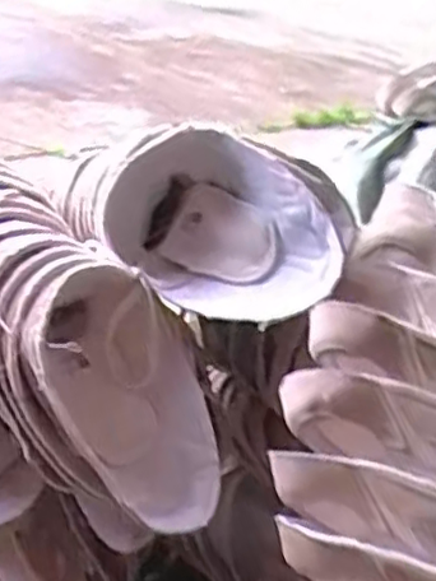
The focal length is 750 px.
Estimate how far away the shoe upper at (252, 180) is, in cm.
65.9
